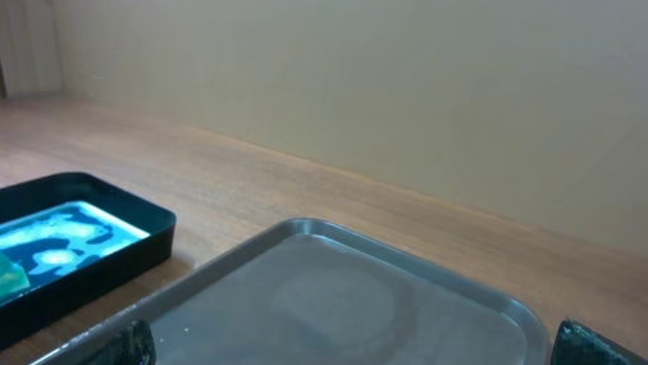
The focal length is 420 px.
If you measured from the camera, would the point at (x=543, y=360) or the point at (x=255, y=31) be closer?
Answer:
The point at (x=543, y=360)
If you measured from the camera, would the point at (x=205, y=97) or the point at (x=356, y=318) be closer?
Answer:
The point at (x=356, y=318)
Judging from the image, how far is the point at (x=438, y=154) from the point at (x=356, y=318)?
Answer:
Approx. 322 mm
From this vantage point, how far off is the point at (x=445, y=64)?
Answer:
Approx. 564 mm
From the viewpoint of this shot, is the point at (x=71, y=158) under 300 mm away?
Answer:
No
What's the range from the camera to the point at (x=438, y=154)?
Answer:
Approx. 610 mm
